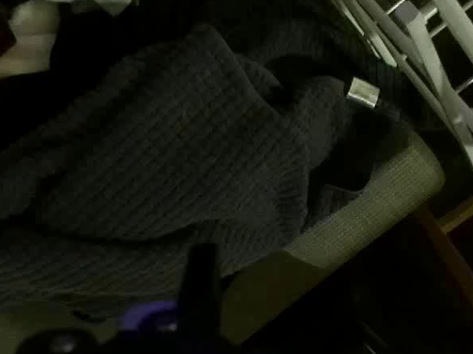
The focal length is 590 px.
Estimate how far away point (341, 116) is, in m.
0.885
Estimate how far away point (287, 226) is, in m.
0.812
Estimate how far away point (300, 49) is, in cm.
84.9
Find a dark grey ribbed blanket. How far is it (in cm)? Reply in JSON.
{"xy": [214, 149], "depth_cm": 67.0}
